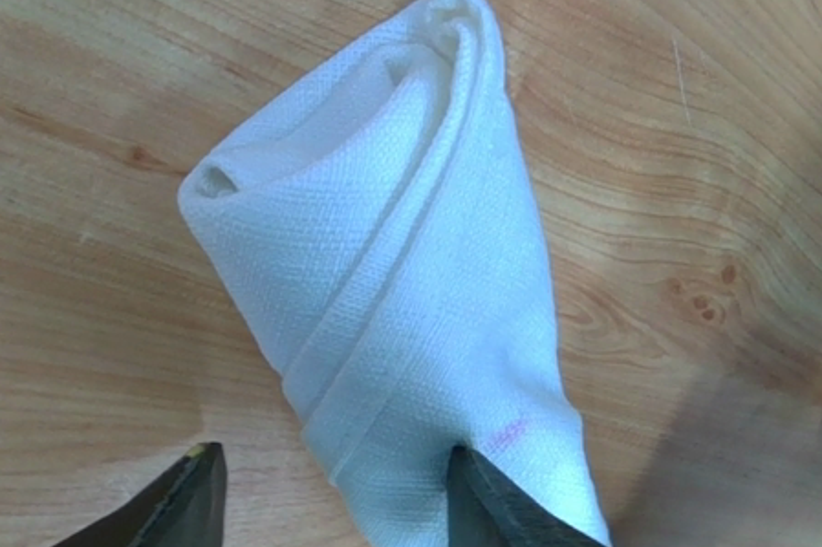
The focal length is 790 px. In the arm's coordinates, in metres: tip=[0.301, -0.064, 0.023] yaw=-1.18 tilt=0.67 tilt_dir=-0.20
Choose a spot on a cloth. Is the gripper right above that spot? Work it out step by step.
Cloth: pixel (357, 205)
Where the gripper would land: (334, 465)
Offset right in the picture ~ 0.000 m
Offset up in the picture ~ 0.050 m
Picture right, in the arm's axes = (cos(yaw), sin(yaw)) = (cos(-1.18), sin(-1.18)) = (0.381, -0.925)
Picture up, in the arm's axes = (-sin(yaw), cos(yaw)) = (0.925, 0.381)
Move = offset right * picture right + offset up * picture up = 0.000 * (0.381, -0.925) + 0.050 * (0.925, 0.381) = (0.046, 0.019) m
Target = tip + move = (0.301, -0.064) + (0.046, 0.019) = (0.347, -0.045) m
Length of the move = sqrt(0.046**2 + 0.019**2) = 0.050 m
Lined up (within 0.02 m)? 0.050 >= 0.02, so no
